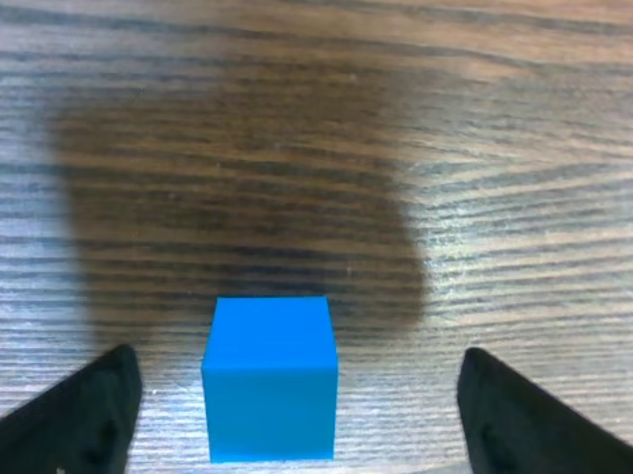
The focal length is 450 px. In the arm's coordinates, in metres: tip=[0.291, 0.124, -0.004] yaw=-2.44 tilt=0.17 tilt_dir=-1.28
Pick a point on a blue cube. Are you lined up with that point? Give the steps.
Blue cube: at (271, 377)
Spot straight below the gripper: (303, 371)
Offset right in the picture ≈ -0.006 m
Offset up in the picture ≈ 0.009 m
Picture right, in the arm's axes = (cos(yaw), sin(yaw)) = (cos(-2.44), sin(-2.44)) = (-0.764, -0.645)
Picture up, in the arm's axes = (-sin(yaw), cos(yaw)) = (0.645, -0.764)
Move = offset right × picture right + offset up × picture up = -0.006 × (-0.764, -0.645) + 0.009 × (0.645, -0.764) = (0.010, -0.003) m
Goal = tip + move = (0.291, 0.124) + (0.010, -0.003) = (0.301, 0.121) m
Distance to move = √(0.010² + (-0.003)²) = 0.010 m
Lined up (within 0.02 m)? 0.010 < 0.02, so yes
